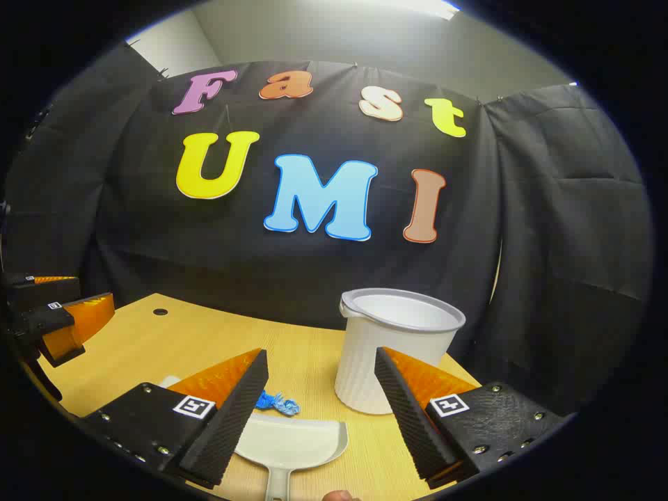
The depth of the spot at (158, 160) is 595 mm.
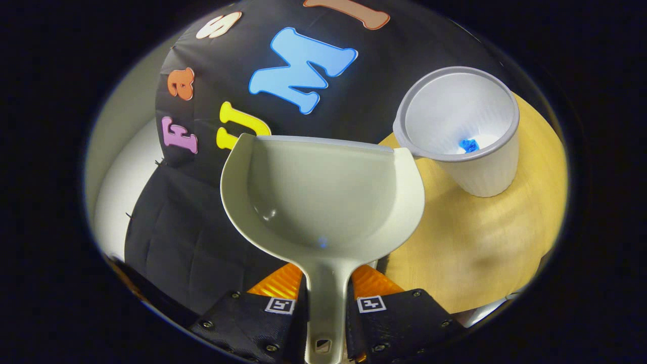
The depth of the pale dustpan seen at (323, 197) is 162 mm.
